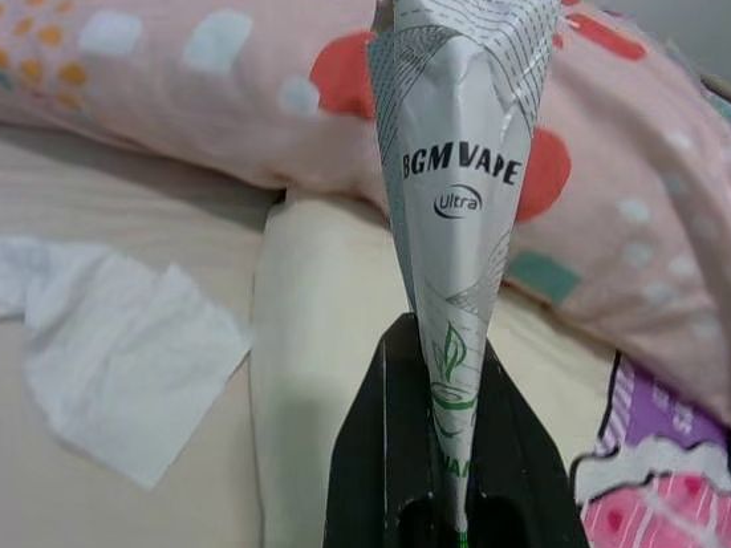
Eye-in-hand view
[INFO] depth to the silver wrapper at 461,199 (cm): 7.0
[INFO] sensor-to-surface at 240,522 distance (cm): 24.0
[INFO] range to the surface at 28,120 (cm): 41.1
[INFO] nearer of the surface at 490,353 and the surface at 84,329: surface at 490,353
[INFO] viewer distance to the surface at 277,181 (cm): 35.2
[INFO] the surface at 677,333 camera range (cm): 27.1
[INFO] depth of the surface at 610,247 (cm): 27.2
